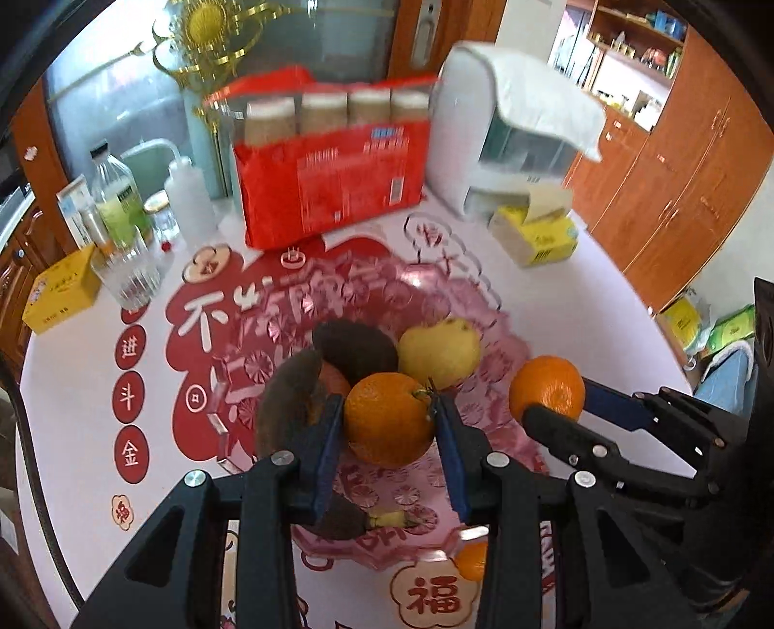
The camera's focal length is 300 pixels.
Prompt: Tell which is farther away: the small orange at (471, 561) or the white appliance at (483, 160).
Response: white appliance

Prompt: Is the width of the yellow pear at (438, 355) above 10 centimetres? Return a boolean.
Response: false

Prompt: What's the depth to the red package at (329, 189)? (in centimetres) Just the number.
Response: 34.1

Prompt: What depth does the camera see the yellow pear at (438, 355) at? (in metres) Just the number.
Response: 0.234

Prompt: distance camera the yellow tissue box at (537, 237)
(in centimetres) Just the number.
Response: 39.4

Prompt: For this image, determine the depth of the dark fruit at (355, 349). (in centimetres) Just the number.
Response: 25.0

